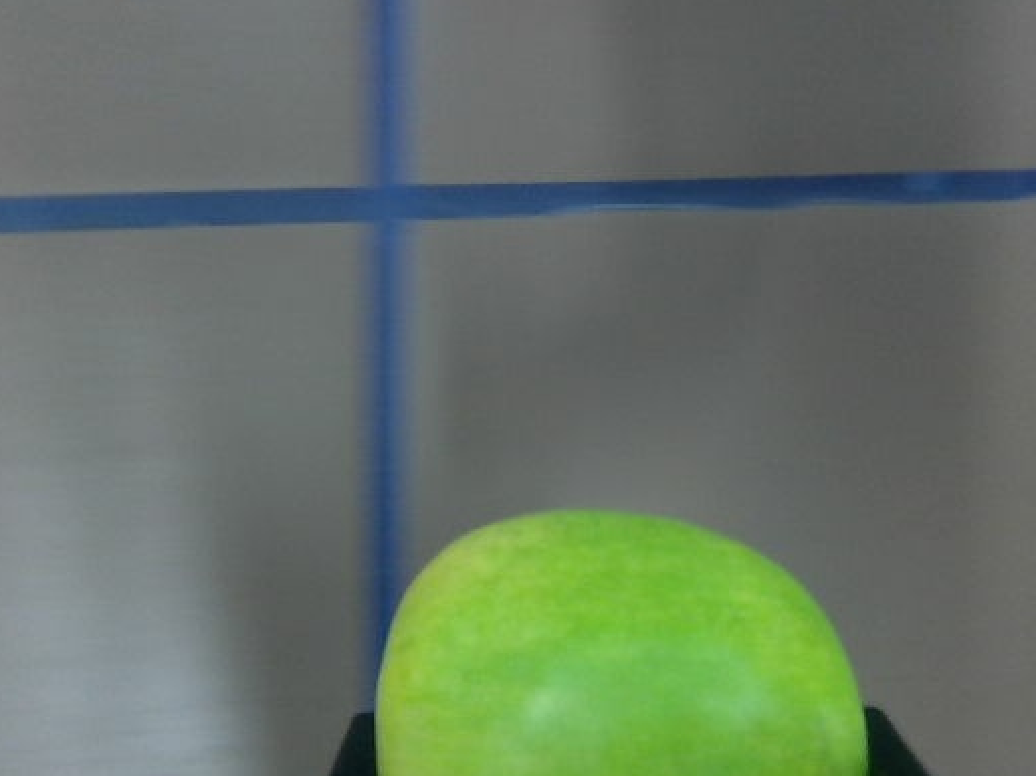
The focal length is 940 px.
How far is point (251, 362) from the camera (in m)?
0.278
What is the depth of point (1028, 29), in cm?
30.0
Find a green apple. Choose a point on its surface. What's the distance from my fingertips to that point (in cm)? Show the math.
Where the fingertips would meet: at (613, 750), depth ≈ 16.0 cm
Green apple: at (618, 712), depth ≈ 12.9 cm
Ahead = object depth - fingertip depth = 12.9 - 16.0 = -3.1 cm
Right of the fingertips ≈ -0.2 cm
Down from the fingertips ≈ -1.6 cm
Distance = √(ahead² + right² + down²) = √((-3.1)² + (-0.2)² + (-1.6)²) = 3.5 cm
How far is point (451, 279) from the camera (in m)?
0.284
